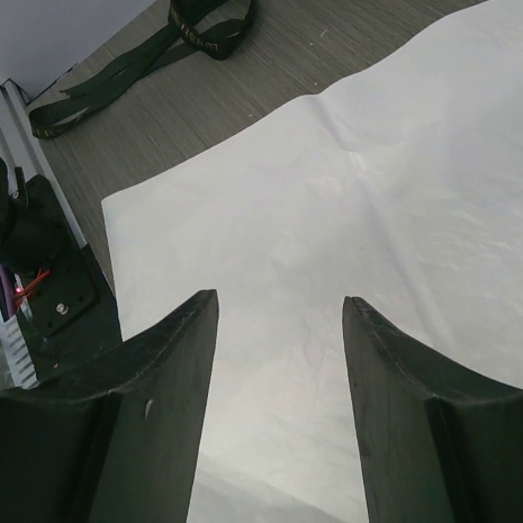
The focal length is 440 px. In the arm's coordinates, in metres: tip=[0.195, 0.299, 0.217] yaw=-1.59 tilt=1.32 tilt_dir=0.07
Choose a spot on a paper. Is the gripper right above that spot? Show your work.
Paper: pixel (458, 186)
Spot straight below the gripper: (367, 386)
Offset right in the picture ≈ 0.085 m
Offset up in the picture ≈ 0.152 m
Picture right, in the arm's axes = (cos(yaw), sin(yaw)) = (cos(-1.59), sin(-1.59)) = (-0.019, -1.000)
Picture up, in the arm's axes = (-sin(yaw), cos(yaw)) = (1.000, -0.019)
Move = offset right × picture right + offset up × picture up = 0.085 × (-0.019, -1.000) + 0.152 × (1.000, -0.019) = (0.150, -0.088) m
Goal = tip + move = (0.195, 0.299) + (0.150, -0.088) = (0.345, 0.211) m
Length of the move = √(0.150² + (-0.088)²) = 0.174 m
Lined up (within 0.02 m)? 0.174 ≥ 0.02, so no
